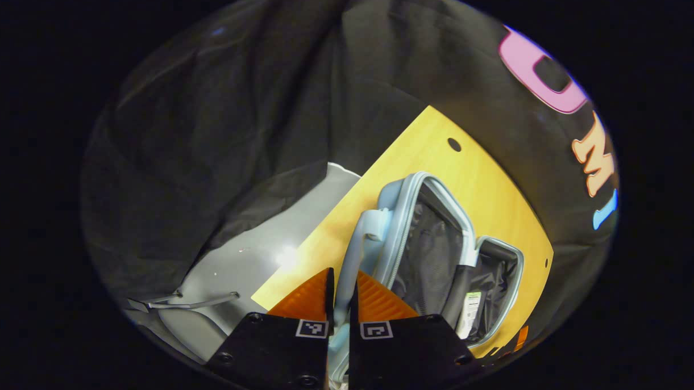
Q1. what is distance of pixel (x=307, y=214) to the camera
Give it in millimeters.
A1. Approx. 1005 mm.

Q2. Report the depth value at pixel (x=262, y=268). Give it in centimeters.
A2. Approx. 80.3 cm.

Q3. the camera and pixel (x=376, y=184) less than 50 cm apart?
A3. Yes.

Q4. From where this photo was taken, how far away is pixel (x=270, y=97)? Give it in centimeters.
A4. Approx. 39.8 cm.

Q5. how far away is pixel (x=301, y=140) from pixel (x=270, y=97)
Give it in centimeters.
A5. Approx. 30.2 cm.

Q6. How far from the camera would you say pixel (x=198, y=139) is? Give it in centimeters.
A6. Approx. 30.4 cm.

